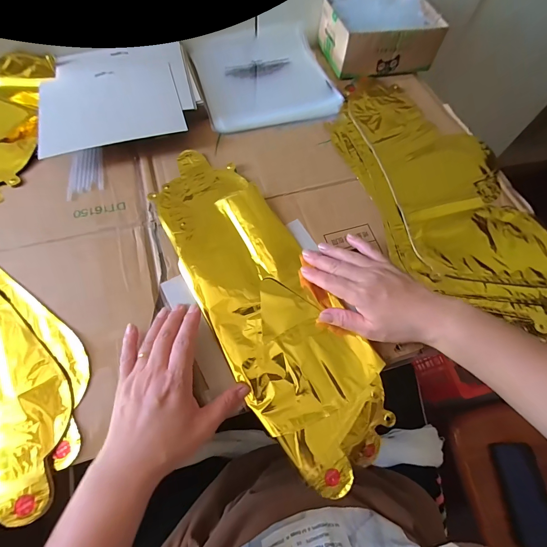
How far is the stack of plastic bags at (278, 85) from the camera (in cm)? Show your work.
Edge pixels: (204, 103), (332, 82)
Actual size ≈ 21.9 cm
Apparent size = √((332 − 204)² + (103 − 82)²) = 130 px
Focal length ≈ 300 px
Distance from the camera = focal length × actual size ÷ apparent size = 300 × 21.9 ÷ 130 = 50.5 cm
